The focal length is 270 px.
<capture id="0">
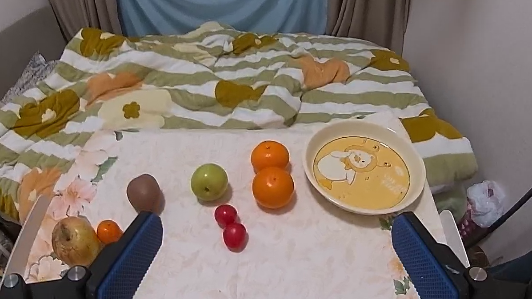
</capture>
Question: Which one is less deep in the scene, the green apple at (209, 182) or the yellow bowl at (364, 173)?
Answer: the green apple

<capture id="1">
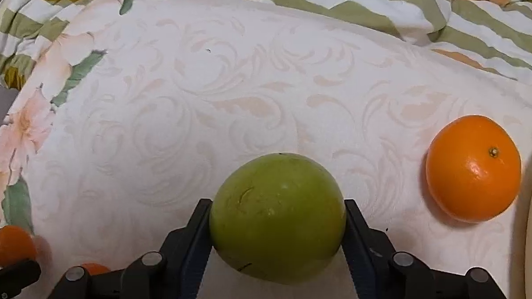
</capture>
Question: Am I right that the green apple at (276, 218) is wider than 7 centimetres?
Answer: no

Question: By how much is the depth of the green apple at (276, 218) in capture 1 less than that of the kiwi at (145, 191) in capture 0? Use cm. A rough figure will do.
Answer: 27 centimetres

